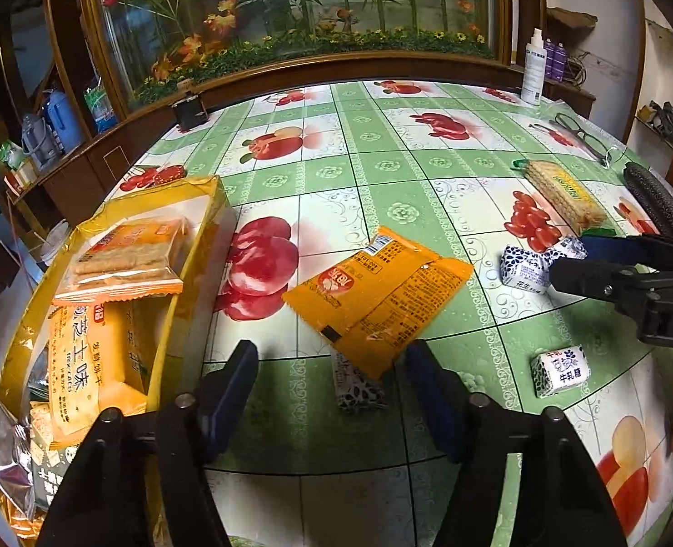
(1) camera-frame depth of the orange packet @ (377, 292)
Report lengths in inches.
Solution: Roughly 6 in
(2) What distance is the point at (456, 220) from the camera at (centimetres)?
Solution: Roughly 18 cm
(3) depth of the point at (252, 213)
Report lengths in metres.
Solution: Roughly 0.21 m
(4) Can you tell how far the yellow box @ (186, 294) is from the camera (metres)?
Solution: Roughly 0.12 m
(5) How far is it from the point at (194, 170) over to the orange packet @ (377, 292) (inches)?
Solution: Roughly 10 in
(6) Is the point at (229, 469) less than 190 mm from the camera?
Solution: Yes
